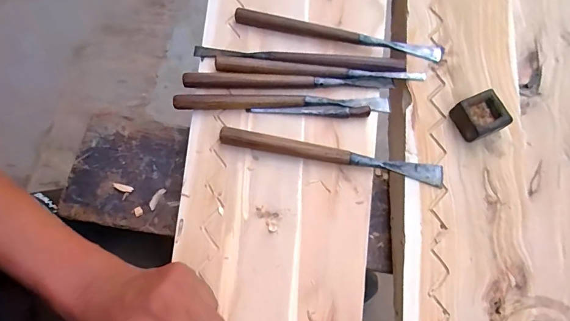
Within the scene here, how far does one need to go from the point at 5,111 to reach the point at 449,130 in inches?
50.22

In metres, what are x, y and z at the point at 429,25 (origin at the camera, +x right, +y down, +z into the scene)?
(0.188, -0.174, 0.470)

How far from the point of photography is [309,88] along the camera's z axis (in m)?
0.437

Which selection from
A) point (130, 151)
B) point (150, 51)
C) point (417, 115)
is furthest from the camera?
point (150, 51)

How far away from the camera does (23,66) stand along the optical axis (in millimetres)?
1197

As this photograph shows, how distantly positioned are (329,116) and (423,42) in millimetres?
160

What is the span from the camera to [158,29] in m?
1.137

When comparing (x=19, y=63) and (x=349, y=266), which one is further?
(x=19, y=63)

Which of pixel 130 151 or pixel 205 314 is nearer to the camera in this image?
pixel 205 314

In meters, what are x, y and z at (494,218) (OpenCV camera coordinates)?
(0.228, 0.063, 0.396)

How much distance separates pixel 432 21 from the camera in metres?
0.473

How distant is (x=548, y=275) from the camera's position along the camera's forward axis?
0.378 m

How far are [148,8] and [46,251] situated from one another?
1.093 m

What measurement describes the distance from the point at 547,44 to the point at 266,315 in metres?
0.479

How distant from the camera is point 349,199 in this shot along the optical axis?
1.325ft

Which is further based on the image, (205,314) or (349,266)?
(349,266)

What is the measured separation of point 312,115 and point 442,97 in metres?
0.160

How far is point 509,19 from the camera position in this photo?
0.478 meters

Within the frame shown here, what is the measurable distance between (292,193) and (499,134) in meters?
0.253

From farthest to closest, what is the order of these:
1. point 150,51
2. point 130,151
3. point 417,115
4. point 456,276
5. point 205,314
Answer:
point 150,51
point 130,151
point 417,115
point 456,276
point 205,314

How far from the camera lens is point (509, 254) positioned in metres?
0.386

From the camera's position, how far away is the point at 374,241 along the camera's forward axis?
45.1 centimetres

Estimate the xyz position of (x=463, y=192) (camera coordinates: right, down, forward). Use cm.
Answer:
(19.9, 3.6, 40.5)
